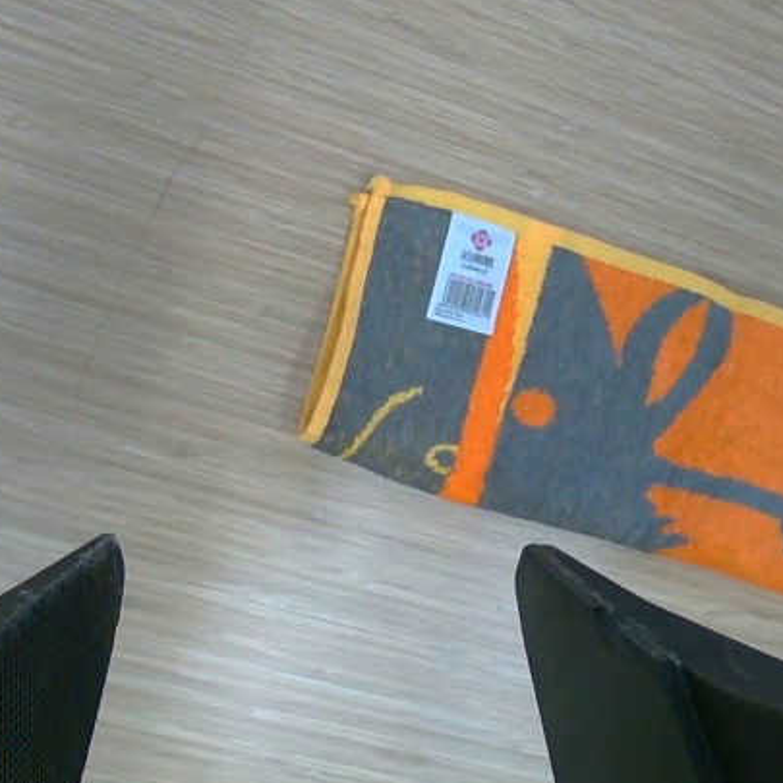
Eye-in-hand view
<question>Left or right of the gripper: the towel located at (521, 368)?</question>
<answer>right</answer>
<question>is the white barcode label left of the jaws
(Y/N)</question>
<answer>N</answer>
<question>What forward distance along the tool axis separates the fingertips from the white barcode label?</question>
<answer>201 mm</answer>
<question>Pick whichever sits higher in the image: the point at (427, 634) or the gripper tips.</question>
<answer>the gripper tips</answer>
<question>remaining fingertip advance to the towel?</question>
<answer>166 mm</answer>
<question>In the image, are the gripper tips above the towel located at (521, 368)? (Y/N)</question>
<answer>N</answer>
